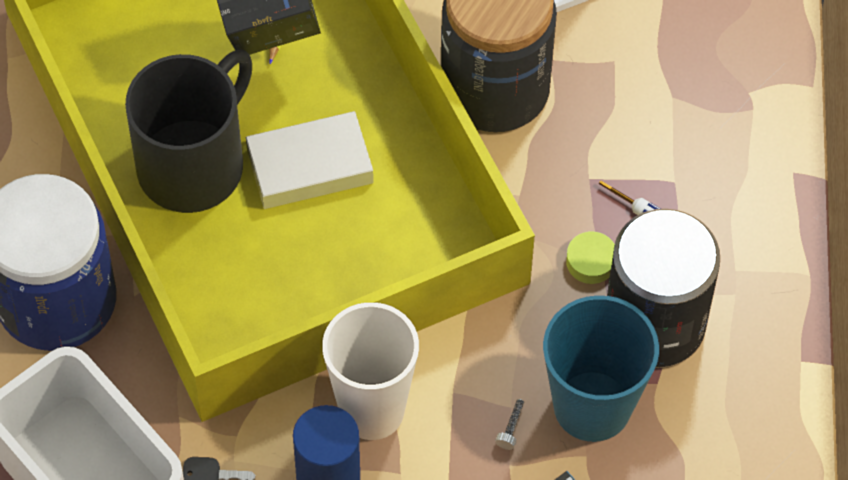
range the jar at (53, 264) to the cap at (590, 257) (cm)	39
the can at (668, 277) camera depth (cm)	193
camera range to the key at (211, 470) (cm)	197
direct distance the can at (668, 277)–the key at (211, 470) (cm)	35
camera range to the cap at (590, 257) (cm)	205
